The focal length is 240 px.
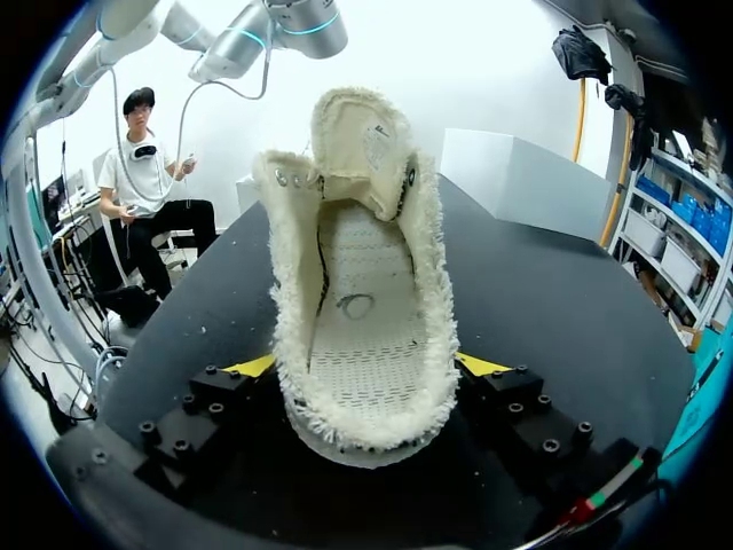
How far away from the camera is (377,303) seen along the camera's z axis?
0.153 m

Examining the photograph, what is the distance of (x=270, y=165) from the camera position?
11.2 centimetres

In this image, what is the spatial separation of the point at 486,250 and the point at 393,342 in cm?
18.7

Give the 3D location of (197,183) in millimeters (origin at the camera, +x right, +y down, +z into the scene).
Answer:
(-1354, -706, 1446)

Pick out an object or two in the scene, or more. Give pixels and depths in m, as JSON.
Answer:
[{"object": "shoe", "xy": [361, 332], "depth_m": 0.131}]

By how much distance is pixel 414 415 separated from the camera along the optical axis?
0.208ft

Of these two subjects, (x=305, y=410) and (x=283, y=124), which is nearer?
(x=305, y=410)

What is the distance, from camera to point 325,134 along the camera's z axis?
0.474 ft

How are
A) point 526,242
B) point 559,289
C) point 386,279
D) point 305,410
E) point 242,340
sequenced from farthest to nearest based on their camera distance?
point 526,242, point 559,289, point 386,279, point 242,340, point 305,410

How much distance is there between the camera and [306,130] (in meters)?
1.311

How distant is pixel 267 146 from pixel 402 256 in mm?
1597

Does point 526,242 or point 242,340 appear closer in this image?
point 242,340

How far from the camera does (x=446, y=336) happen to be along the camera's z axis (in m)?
0.084

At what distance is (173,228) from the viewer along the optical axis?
3.408 ft

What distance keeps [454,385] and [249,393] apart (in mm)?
71

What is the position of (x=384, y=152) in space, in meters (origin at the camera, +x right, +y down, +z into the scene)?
(0.010, -0.080, 0.145)

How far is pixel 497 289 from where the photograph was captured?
0.633 feet

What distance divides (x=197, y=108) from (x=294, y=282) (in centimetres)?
200.1
